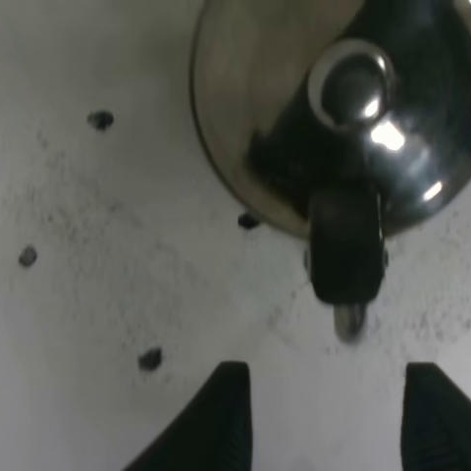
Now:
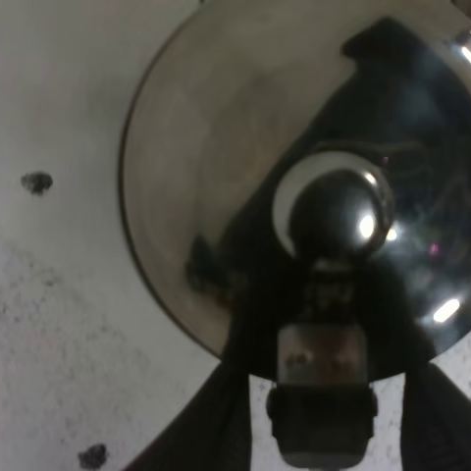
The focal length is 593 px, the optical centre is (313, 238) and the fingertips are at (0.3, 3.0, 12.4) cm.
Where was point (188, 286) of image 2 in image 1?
[245, 168]
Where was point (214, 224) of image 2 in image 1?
[267, 115]
